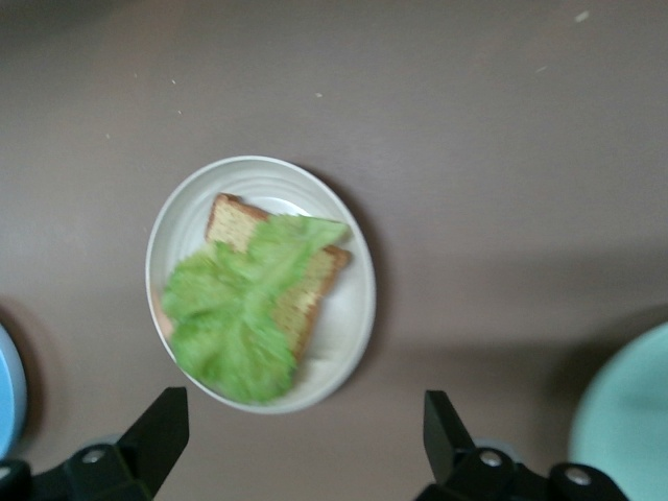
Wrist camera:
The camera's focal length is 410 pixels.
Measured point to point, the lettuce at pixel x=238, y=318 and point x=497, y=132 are 22.8 centimeters apart.
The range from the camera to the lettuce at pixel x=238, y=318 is 30.8 centimeters.
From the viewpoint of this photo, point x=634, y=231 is 24.7 centimeters away.
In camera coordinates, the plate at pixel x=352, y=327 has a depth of 30.7 centimeters.
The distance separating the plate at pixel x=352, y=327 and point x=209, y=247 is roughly 12.9 centimeters.
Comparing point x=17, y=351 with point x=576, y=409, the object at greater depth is point x=17, y=351.
